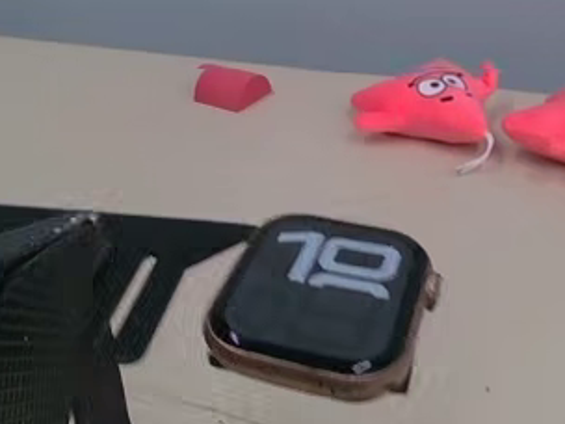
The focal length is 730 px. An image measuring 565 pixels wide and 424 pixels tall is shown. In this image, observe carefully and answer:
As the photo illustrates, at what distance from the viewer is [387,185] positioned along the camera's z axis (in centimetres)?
50.2

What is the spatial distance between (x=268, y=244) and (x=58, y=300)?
67 mm

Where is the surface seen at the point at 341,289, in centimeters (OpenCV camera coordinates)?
(1.1, 1.4, 13.9)

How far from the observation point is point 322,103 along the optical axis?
0.615 metres

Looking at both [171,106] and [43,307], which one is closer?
[43,307]

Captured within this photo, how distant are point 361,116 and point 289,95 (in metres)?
0.105

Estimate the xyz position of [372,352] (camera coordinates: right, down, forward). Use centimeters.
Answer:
(1.5, 2.4, 12.6)

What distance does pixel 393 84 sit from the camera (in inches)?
21.74

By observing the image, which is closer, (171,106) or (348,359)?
(348,359)

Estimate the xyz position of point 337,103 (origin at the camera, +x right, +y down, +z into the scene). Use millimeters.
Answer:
(46, -91, 613)

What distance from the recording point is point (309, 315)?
133 millimetres

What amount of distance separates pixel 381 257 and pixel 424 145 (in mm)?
411

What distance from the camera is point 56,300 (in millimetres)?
87

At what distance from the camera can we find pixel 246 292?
13.8 centimetres

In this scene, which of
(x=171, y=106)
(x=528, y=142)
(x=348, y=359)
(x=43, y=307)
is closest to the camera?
(x=43, y=307)

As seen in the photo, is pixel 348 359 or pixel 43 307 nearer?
pixel 43 307

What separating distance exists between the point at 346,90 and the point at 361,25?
14.2 centimetres

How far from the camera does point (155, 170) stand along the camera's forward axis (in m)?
0.535

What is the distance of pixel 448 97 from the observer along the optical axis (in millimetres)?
524

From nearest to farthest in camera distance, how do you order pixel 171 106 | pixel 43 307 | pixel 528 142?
pixel 43 307 → pixel 528 142 → pixel 171 106

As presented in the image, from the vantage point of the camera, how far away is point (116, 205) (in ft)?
1.623

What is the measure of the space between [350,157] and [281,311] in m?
0.411
